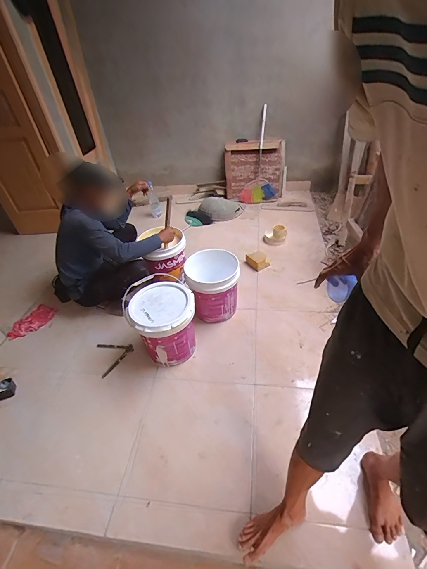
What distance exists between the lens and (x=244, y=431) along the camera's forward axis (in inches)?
50.28

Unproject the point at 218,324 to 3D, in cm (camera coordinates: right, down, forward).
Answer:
(2.8, 23.1, 170.4)

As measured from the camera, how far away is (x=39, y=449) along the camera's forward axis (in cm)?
122.7

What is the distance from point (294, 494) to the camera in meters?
0.893

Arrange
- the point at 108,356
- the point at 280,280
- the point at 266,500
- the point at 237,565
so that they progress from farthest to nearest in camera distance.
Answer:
the point at 280,280, the point at 108,356, the point at 266,500, the point at 237,565

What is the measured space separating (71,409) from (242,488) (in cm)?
83.3

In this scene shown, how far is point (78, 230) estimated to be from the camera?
1.486m

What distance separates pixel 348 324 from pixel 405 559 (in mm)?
970

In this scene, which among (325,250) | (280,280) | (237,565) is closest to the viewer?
(237,565)

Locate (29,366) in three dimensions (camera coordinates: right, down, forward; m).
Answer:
(-0.983, 0.441, 1.574)

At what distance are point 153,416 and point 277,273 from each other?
1.202 metres

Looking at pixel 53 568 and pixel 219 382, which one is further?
pixel 219 382

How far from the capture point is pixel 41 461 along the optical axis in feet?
3.919

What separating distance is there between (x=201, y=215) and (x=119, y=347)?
1.440 metres

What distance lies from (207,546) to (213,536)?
1.20 inches

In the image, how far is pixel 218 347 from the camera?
159.5 cm

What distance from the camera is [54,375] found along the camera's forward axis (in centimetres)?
152.1

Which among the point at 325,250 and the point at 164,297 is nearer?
the point at 164,297

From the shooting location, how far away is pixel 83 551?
1017mm

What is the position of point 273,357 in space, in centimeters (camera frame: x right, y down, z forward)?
(31.0, 37.7, 151.9)

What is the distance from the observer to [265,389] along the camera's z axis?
4.597 ft

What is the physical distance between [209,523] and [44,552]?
1.892 ft

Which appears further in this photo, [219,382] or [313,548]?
[219,382]
